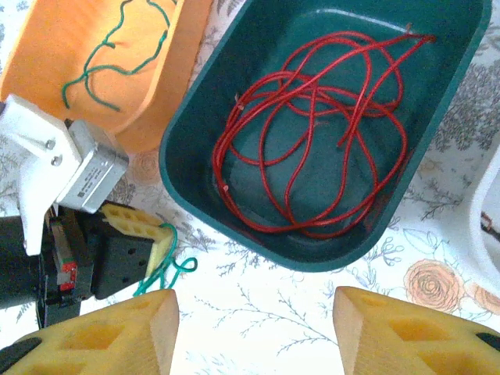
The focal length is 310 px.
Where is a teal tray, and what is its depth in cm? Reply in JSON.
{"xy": [196, 180], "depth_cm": 25.5}
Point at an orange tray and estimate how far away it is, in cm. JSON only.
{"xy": [47, 47], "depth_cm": 30.5}
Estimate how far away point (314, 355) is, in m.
0.224
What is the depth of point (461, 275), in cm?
21.7
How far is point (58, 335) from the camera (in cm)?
6.6
